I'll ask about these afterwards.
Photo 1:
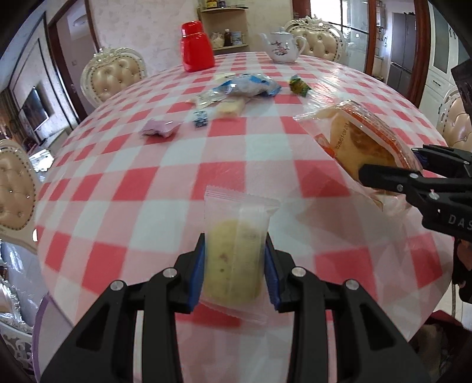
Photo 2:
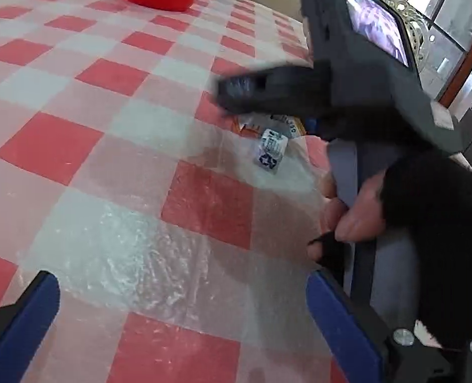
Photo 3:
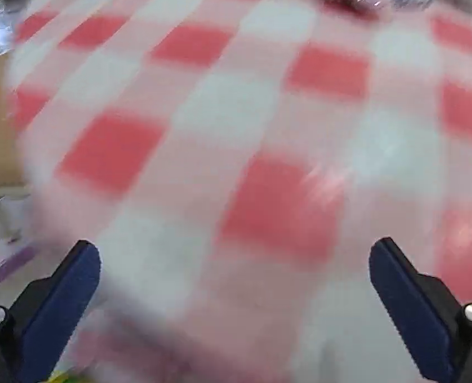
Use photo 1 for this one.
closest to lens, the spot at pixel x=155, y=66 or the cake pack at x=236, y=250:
The cake pack at x=236, y=250.
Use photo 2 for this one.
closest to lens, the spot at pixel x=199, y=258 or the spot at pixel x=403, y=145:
The spot at pixel x=403, y=145.
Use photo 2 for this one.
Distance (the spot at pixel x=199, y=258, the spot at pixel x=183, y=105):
15 cm.
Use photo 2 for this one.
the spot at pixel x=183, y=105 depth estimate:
26 cm.
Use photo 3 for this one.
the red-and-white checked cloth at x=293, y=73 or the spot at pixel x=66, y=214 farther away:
The red-and-white checked cloth at x=293, y=73.
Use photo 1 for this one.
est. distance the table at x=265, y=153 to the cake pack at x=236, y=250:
14 cm.
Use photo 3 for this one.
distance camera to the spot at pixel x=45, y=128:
22 cm.
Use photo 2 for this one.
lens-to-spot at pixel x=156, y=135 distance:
22 cm.
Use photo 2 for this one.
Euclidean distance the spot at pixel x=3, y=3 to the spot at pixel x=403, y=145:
53 cm.
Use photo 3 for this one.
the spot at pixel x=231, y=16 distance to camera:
28 cm.
